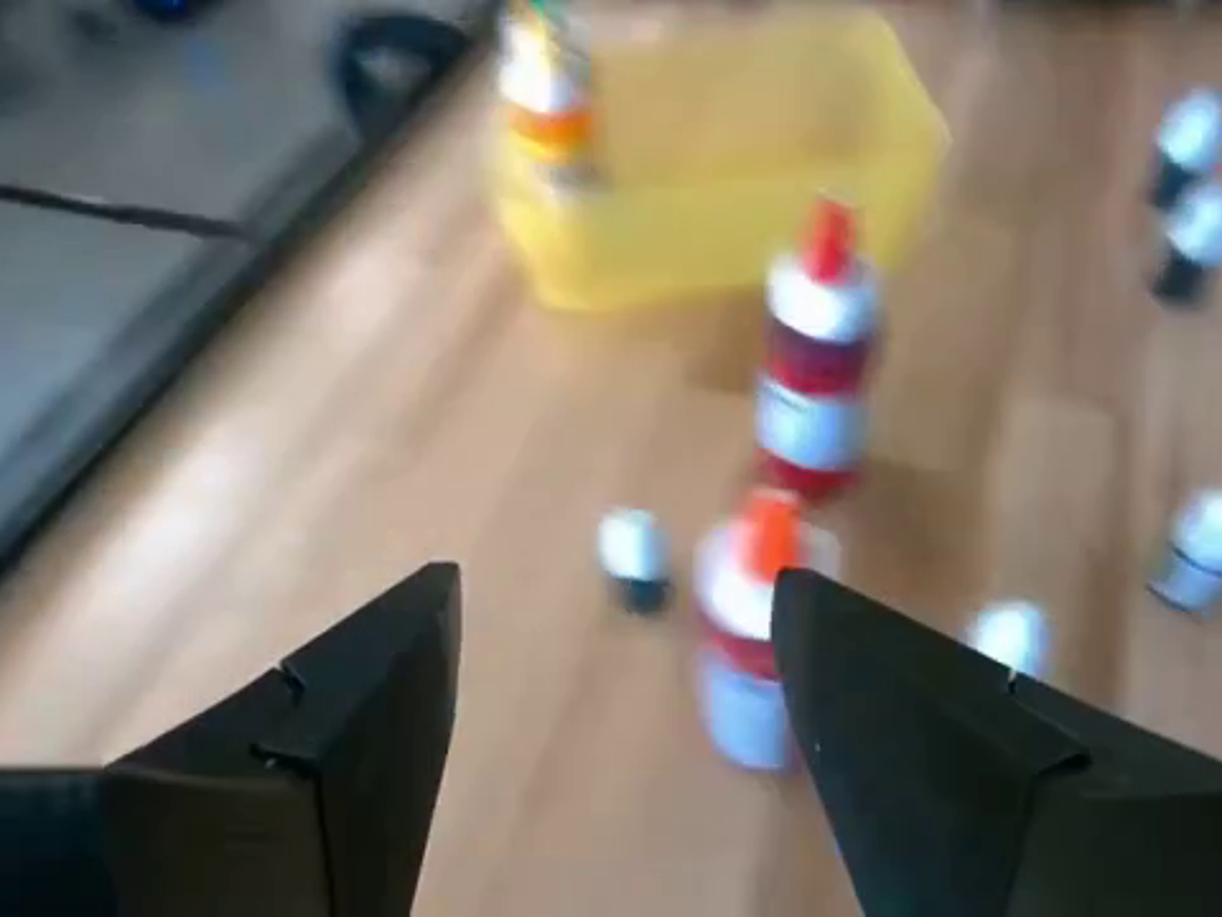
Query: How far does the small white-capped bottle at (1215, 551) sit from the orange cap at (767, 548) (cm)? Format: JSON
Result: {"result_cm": 15.7}
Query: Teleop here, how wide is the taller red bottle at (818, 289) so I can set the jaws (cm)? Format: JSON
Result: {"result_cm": 3.1}
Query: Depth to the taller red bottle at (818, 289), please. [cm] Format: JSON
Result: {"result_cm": 24.5}
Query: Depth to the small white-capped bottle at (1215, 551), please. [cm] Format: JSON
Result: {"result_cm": 24.0}
